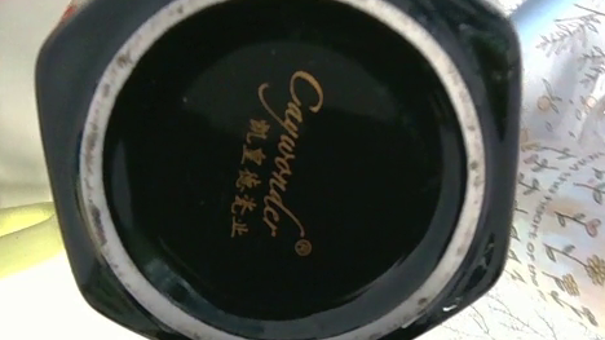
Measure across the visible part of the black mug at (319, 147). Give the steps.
Real size ≈ 6.3 cm
Endpoints: (44, 147), (516, 147)
Size in pixels = 516 − 44 = 472 px
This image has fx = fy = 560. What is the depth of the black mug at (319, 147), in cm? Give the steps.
Distance from the camera = focal length × real size / size in pixels = 560 × 6.3 / 472 = 7.5 cm
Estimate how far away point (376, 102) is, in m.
0.074
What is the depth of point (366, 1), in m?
0.067
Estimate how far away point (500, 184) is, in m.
0.075
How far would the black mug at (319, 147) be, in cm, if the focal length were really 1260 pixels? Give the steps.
Distance from the camera = focal length × real size / size in pixels = 1260 × 6.3 / 472 = 16.8 cm
